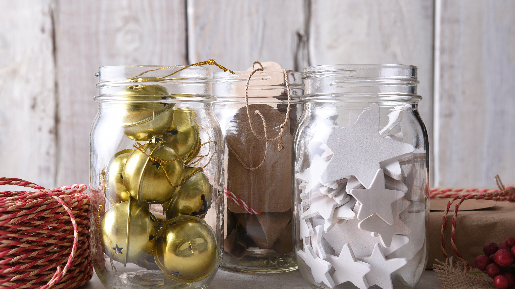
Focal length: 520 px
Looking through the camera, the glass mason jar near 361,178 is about 14.3 in away.
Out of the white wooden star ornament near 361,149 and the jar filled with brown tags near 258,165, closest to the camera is the white wooden star ornament.
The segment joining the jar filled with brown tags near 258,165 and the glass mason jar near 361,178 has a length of 4.2 in.
